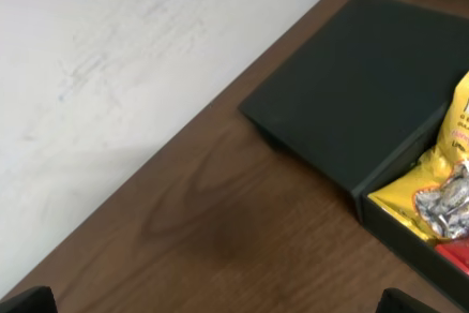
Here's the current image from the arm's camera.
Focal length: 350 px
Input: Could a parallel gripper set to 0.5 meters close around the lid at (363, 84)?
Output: yes
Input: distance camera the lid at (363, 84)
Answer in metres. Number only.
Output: 0.338
